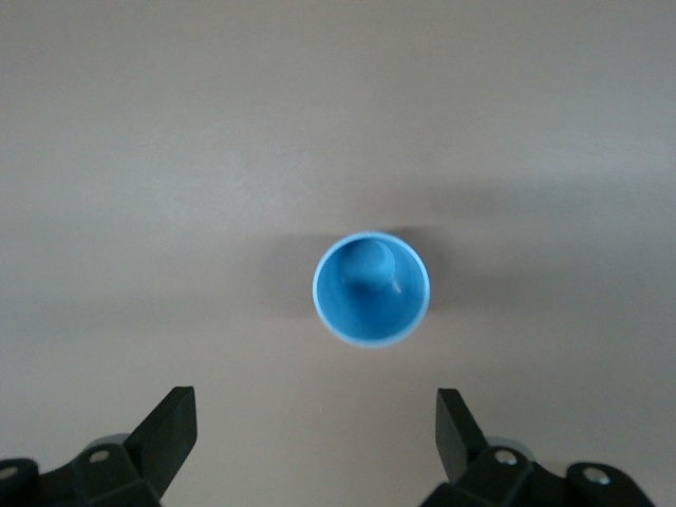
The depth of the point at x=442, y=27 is 352 mm.
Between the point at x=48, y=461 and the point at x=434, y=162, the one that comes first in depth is the point at x=434, y=162.
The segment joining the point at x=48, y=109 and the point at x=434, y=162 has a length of 360 mm.
